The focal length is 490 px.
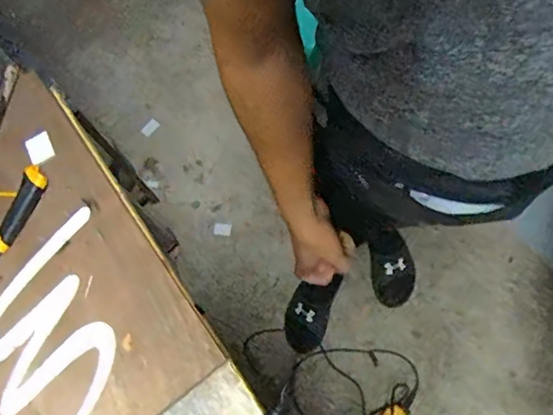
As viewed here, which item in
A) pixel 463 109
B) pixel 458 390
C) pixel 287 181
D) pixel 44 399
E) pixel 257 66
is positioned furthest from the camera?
pixel 458 390

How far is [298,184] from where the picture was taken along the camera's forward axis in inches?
23.15

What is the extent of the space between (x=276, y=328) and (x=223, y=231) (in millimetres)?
317

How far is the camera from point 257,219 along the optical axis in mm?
1472

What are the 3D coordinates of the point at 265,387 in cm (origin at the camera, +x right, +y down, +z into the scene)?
(-3.1, 45.1, 130.4)

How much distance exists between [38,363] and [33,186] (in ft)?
0.823

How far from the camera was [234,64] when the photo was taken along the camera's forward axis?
457 mm

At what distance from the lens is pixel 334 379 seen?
1.321m

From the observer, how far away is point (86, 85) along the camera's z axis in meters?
1.662

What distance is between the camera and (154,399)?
2.098 feet

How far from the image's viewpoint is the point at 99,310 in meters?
0.677

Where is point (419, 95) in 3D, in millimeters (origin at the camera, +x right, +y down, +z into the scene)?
(116, -92, 402)

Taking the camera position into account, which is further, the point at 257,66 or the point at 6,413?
the point at 6,413

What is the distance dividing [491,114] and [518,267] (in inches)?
42.49

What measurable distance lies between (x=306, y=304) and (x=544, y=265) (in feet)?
2.032

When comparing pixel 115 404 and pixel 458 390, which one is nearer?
pixel 115 404

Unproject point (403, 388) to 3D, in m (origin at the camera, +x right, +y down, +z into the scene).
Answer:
(0.311, 0.444, 1.304)

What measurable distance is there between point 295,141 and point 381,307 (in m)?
0.926

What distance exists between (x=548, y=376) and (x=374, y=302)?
1.419ft

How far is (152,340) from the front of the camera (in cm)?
66.6

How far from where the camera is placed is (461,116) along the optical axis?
40.0 centimetres

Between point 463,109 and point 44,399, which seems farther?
point 44,399

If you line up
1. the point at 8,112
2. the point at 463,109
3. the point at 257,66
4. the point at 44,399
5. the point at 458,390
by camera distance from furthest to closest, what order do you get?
the point at 458,390 > the point at 8,112 > the point at 44,399 > the point at 257,66 > the point at 463,109
